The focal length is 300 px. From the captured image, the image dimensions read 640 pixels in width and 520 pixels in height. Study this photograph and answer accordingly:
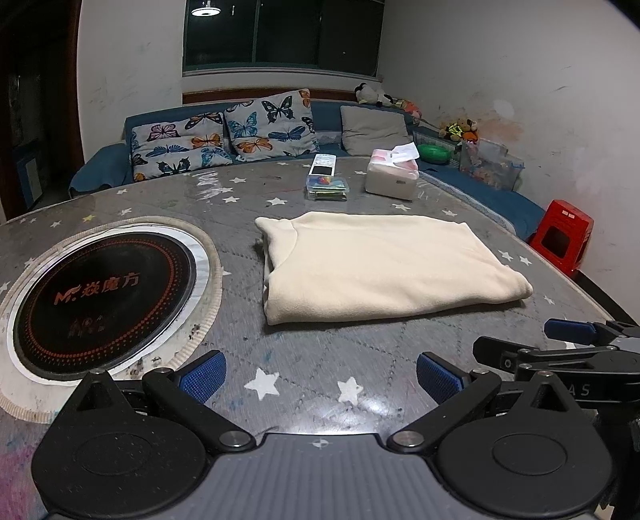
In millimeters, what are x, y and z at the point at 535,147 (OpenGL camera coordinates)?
(1470, 923, -1493)

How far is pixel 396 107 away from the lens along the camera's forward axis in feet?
7.369

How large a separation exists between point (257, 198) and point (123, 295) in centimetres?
25.3

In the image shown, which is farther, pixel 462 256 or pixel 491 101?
pixel 491 101

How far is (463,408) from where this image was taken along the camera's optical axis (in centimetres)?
7.1

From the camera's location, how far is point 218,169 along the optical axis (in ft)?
1.777

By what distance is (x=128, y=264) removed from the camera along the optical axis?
288mm

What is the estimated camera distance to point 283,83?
216.3 cm

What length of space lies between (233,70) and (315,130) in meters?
0.937

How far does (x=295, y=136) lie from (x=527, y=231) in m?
1.567

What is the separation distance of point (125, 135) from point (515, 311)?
7.192 feet

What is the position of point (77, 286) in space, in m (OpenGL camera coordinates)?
(-0.274, -0.005, -0.249)

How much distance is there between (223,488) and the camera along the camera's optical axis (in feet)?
0.142

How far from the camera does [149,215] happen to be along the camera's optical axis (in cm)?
37.2

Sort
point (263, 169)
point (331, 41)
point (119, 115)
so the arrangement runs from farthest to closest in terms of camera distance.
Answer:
point (331, 41), point (119, 115), point (263, 169)

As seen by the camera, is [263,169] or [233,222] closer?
[233,222]

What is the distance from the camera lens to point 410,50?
2.149m

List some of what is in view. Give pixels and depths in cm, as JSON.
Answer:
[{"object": "bench", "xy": [320, 380], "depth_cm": 19.7}, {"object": "tissue box", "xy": [392, 179], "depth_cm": 45.8}, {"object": "cloth", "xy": [380, 264], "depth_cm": 27.0}, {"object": "round cooktop", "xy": [104, 296], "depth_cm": 24.4}, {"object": "small case", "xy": [326, 188], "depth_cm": 43.6}]
